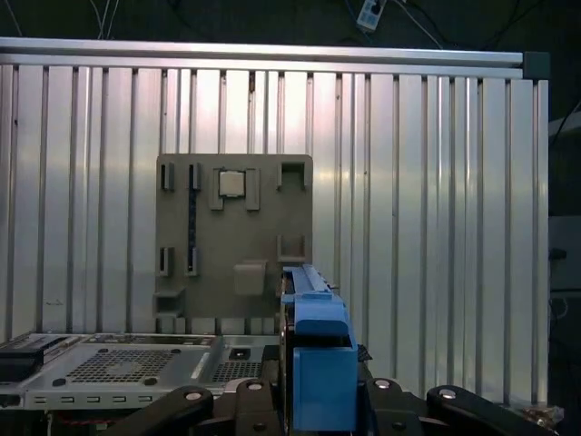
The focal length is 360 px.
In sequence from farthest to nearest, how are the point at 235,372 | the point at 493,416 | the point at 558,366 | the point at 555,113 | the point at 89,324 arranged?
the point at 555,113 → the point at 558,366 → the point at 89,324 → the point at 235,372 → the point at 493,416

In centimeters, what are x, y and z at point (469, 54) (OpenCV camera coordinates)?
(25.3, -23.7, 49.8)

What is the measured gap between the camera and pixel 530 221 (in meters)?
0.498

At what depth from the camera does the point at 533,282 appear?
49.8cm

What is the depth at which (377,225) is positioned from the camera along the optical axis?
0.492 m

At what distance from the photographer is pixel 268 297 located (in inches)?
18.92

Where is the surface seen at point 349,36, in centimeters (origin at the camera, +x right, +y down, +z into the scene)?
(23.0, -70.4, 134.8)

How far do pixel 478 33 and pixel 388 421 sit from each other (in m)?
1.662

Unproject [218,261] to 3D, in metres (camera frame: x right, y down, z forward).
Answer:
(-0.094, 0.050, 0.477)

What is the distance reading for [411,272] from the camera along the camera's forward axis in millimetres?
492

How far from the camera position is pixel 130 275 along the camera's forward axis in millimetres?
482

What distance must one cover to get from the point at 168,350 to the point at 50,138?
0.326m

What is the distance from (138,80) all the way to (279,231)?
0.284 m

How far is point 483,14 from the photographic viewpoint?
1377mm

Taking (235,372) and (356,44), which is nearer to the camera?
(235,372)

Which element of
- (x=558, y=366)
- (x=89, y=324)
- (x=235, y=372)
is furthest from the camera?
(x=558, y=366)

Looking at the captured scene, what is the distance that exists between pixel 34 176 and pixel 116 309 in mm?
211

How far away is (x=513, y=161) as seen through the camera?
499 millimetres

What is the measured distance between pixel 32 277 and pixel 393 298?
0.489 m

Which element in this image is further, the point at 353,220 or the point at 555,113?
the point at 555,113

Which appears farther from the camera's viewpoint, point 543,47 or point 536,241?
point 543,47

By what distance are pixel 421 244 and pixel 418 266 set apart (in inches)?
1.19

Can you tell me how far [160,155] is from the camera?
45.9 centimetres
